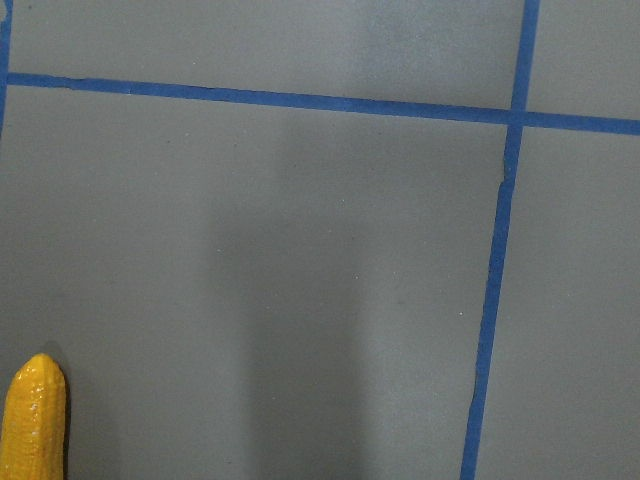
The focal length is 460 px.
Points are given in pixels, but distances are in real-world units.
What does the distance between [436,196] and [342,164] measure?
0.07 meters

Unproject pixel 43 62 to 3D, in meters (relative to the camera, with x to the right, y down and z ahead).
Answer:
(-0.221, -0.140, 0.366)

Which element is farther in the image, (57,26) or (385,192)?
(57,26)

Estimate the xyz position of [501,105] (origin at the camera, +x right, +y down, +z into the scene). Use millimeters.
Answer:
(124, -92, 319)

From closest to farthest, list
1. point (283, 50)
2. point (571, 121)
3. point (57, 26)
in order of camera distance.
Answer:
point (571, 121) < point (283, 50) < point (57, 26)

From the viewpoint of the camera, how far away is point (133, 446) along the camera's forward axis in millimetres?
370

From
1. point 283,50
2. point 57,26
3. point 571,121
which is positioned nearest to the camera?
point 571,121

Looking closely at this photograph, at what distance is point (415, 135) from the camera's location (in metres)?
0.33

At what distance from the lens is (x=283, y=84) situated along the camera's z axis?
33.9cm

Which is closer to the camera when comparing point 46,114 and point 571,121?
point 571,121

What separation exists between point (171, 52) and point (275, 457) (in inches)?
12.54

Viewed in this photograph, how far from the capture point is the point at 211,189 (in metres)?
0.35

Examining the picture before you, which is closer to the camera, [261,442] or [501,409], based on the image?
[501,409]

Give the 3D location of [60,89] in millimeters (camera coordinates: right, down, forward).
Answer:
(-206, -118, 365)

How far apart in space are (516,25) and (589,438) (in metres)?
0.29

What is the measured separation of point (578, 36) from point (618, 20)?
27 millimetres

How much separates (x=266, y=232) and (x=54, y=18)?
9.44 inches

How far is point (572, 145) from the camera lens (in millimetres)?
314

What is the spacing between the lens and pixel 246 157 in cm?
34.6

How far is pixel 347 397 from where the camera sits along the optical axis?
0.34 metres

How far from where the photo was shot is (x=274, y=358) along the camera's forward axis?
350 mm

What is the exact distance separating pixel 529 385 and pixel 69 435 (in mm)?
361

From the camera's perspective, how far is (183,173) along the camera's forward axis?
1.159ft
